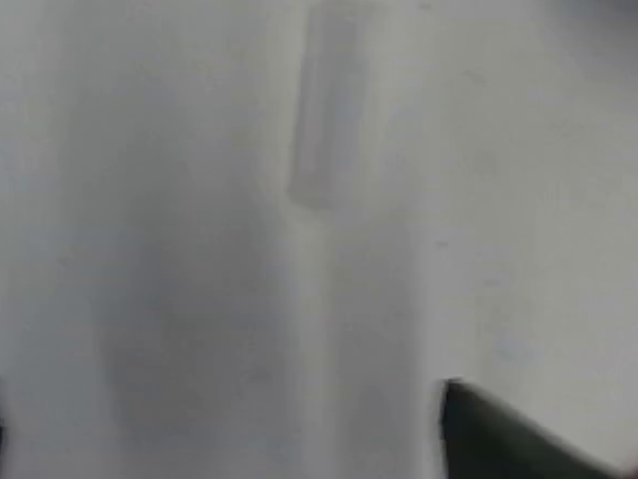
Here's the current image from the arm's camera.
Query: what is distance of pixel (101, 22) to the camera
Result: About 160 mm.
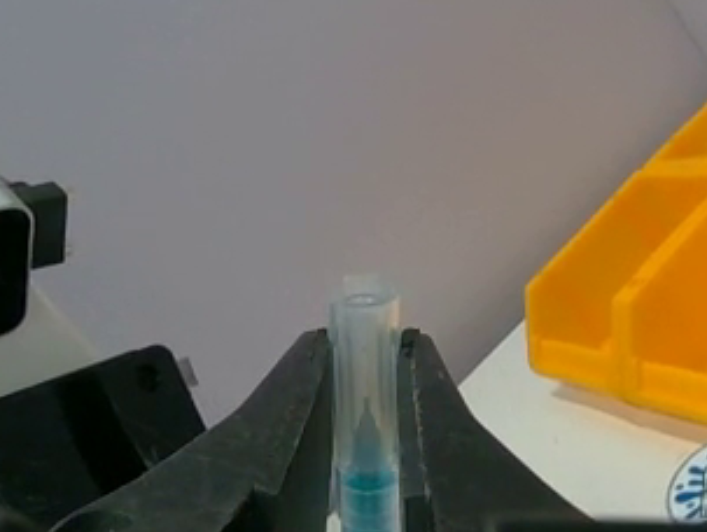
Query: what is distance of pixel (330, 423) to the camera
Result: About 131 mm.
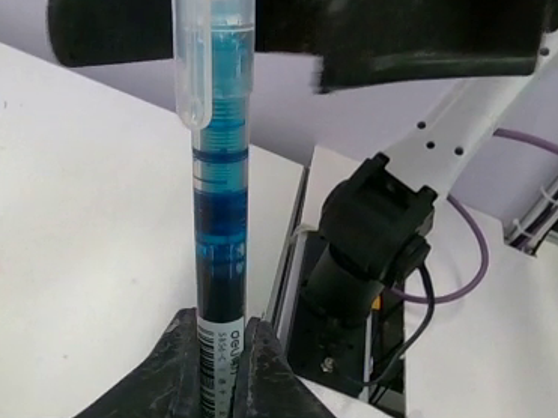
Query: what is distance of pixel (527, 53) to the camera
Result: About 142 mm.
